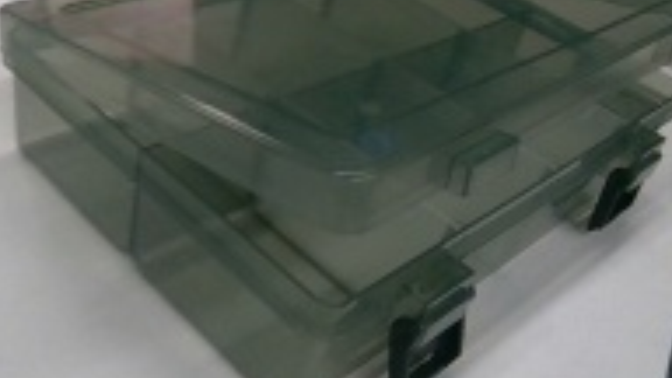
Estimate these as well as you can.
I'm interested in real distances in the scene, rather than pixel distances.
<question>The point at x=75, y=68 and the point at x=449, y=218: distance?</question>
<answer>~4.3 inches</answer>
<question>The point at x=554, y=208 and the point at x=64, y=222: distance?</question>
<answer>~5.8 inches</answer>
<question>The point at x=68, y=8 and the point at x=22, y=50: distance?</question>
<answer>~1.0 inches</answer>
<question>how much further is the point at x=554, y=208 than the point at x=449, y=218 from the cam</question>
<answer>~1.8 inches</answer>
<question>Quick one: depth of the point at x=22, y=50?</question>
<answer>~8.1 inches</answer>
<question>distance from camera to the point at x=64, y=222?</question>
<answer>~8.4 inches</answer>
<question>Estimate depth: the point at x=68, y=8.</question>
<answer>~8.8 inches</answer>
